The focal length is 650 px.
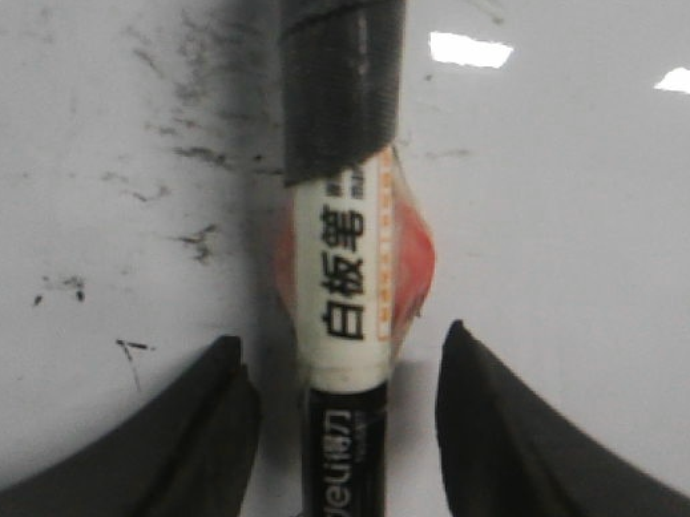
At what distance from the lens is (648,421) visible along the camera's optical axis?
0.149 metres

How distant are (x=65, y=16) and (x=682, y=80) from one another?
11.4 cm

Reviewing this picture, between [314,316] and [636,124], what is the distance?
0.252 ft

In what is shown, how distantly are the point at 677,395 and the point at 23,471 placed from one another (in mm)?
137

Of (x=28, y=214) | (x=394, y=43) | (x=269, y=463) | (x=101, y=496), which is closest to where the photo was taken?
(x=101, y=496)

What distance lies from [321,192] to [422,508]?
0.082 metres

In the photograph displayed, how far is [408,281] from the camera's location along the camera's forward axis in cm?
11.1

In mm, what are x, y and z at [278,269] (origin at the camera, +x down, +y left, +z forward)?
(2, 12, 114)

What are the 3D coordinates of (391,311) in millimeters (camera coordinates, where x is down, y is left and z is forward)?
(9, -8, 106)

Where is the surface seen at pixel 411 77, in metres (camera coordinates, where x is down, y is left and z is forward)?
(-0.033, -0.012, 0.118)

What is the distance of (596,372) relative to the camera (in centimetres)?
14.3

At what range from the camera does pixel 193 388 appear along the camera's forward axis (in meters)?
0.101

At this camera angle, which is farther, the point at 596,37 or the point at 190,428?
the point at 596,37

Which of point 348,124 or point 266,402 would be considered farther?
point 266,402

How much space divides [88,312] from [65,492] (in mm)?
52

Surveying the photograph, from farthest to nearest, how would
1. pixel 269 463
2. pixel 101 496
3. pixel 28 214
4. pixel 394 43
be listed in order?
pixel 269 463 → pixel 28 214 → pixel 394 43 → pixel 101 496

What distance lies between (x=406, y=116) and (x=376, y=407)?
5.2 cm

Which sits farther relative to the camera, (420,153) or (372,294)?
(420,153)

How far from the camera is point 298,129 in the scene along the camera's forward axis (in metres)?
0.094

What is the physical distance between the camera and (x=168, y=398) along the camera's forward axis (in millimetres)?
98

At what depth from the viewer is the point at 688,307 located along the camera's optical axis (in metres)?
0.142

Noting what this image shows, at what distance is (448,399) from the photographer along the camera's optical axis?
0.119 metres

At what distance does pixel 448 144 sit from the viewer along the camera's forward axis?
0.122 meters
